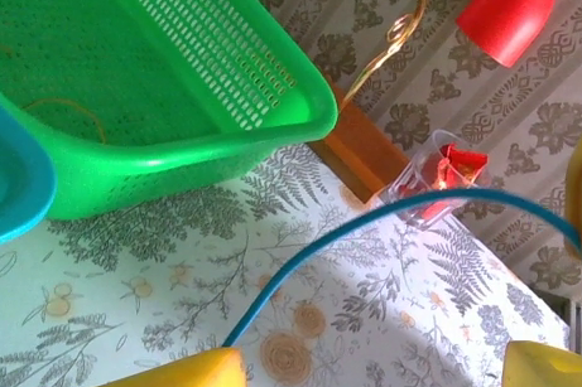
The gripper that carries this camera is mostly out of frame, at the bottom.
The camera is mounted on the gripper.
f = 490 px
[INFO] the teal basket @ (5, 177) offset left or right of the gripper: Left 14.3cm.
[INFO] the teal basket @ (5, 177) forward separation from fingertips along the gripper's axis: 10.3cm.
